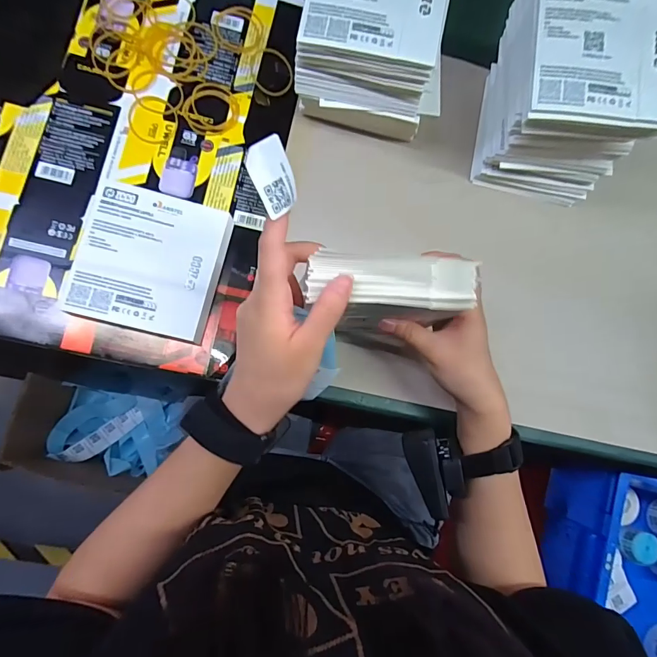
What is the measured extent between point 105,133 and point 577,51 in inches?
16.02

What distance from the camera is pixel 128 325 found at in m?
0.338

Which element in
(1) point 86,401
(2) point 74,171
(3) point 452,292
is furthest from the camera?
(1) point 86,401

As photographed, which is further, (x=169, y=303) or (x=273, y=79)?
(x=273, y=79)

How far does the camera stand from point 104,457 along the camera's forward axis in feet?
2.575

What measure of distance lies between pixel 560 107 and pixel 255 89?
0.910ft

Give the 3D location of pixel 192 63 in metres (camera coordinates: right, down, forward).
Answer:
(-0.131, -0.256, 0.402)

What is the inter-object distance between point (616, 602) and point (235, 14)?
89.8 centimetres

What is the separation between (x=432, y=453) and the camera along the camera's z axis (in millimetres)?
309

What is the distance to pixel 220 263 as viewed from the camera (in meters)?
0.361

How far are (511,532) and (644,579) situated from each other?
54.5 cm

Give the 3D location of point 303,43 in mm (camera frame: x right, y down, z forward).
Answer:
(-19, -228, 332)

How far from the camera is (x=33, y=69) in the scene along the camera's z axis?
0.385 m

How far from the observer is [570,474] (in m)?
0.608

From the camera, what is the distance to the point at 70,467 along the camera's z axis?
78.3 centimetres

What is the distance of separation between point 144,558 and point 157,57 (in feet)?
1.438

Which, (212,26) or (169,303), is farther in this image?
(212,26)

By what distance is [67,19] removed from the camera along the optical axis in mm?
397

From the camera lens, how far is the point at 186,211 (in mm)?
361

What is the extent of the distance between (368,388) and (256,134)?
0.270m

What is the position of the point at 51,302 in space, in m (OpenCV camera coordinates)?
(-0.240, -0.021, 0.351)

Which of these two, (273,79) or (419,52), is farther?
(273,79)

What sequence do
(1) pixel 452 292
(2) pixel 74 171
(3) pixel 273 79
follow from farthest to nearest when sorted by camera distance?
(3) pixel 273 79, (2) pixel 74 171, (1) pixel 452 292
